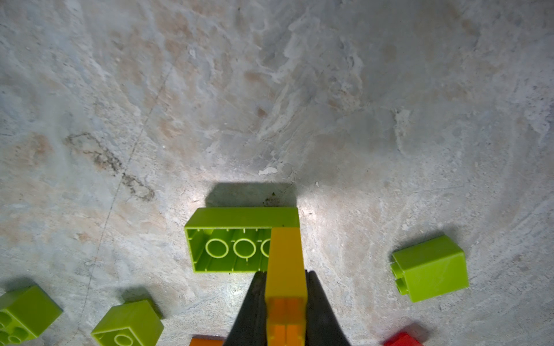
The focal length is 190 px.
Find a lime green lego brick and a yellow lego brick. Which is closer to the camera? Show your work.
Lime green lego brick: at (131, 325), depth ≈ 13.8 cm
Yellow lego brick: at (285, 281), depth ≈ 7.4 cm
Comparison: 7.4 < 13.8
Answer: yellow lego brick
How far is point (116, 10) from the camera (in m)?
0.090
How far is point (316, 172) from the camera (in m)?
0.121
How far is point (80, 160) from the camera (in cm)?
11.5
